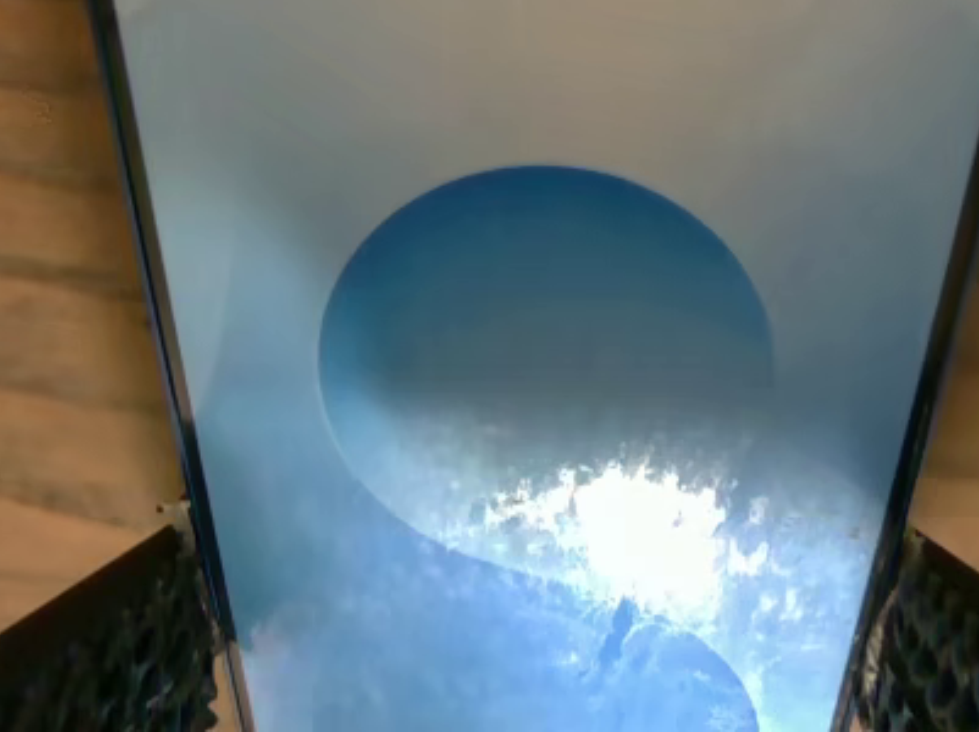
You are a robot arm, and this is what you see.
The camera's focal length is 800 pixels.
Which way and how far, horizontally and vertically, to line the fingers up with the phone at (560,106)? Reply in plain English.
0.2 cm to the right and 5.8 cm up in the tool frame.
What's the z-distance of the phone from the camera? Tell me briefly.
Close to 6.4 cm.
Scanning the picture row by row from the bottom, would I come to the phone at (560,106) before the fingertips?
No.
